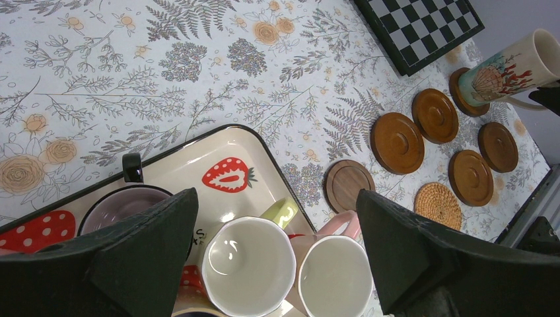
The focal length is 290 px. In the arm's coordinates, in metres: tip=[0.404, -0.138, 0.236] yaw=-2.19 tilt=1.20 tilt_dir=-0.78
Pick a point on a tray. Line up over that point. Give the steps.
Tray: pixel (175, 170)
Going straight down, the gripper lands at: (233, 216)
Error right in the picture ≈ -0.049 m
Error up in the picture ≈ 0.065 m
Picture right, in the arm's axes = (cos(yaw), sin(yaw)) = (cos(-2.19), sin(-2.19)) = (-0.580, -0.814)
Picture up, in the arm's axes = (-sin(yaw), cos(yaw)) = (0.814, -0.580)
Move = error right × picture right + error up × picture up = -0.049 × (-0.580, -0.814) + 0.065 × (0.814, -0.580) = (0.081, 0.002) m
New position = tip + move = (0.404, -0.138) + (0.081, 0.002) = (0.485, -0.136) m
Length of the move = √(0.081² + 0.002²) = 0.081 m
Lined up already (within 0.02 m)? 0.081 ≥ 0.02, so no
